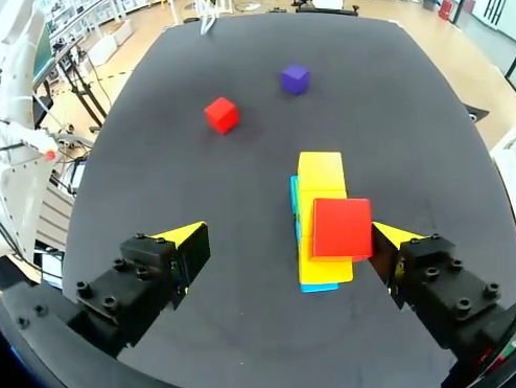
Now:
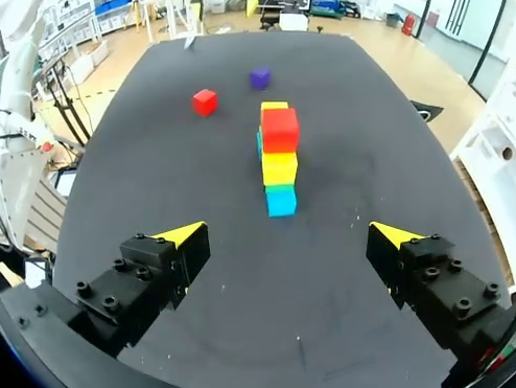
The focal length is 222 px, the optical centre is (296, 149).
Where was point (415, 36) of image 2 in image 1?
[452, 21]
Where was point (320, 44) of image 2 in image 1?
[361, 31]
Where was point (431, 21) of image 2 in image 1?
[468, 7]
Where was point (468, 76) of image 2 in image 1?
[505, 70]
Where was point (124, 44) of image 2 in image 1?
[149, 22]
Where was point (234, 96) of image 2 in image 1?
[258, 102]
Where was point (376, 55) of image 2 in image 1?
[413, 39]
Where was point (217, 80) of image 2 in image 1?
[237, 76]
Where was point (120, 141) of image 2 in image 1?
[119, 159]
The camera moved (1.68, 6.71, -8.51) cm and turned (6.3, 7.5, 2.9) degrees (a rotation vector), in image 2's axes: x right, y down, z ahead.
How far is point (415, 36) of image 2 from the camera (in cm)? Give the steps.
Match in image 1: (452, 21)
Lens distortion: too large to triangulate
Depth by eye ~ 347.9 cm
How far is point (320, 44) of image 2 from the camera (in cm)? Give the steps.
Match in image 1: (361, 31)
Lens distortion: too large to triangulate
Depth by eye ~ 59.0 cm
